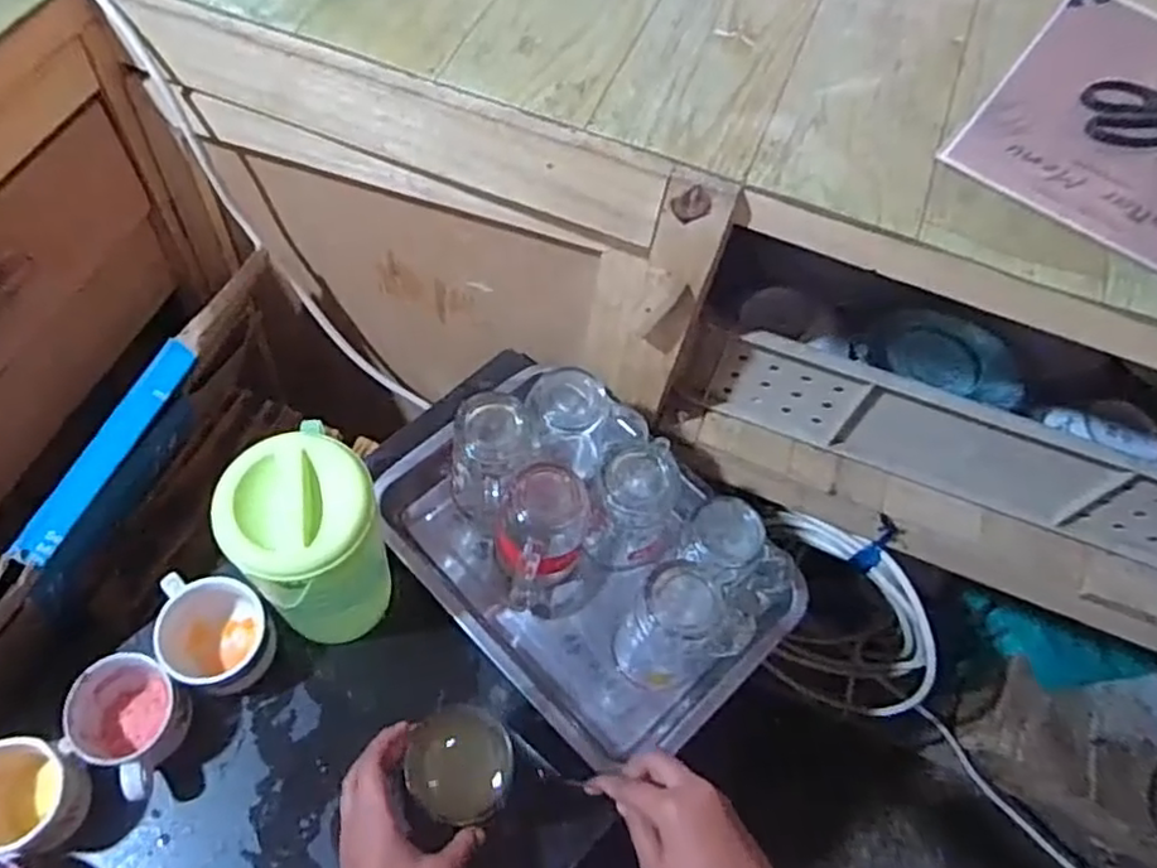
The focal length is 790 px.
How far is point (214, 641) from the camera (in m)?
0.631
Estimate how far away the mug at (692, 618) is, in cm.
64.9
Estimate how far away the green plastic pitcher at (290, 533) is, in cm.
61.9
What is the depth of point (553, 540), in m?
0.641
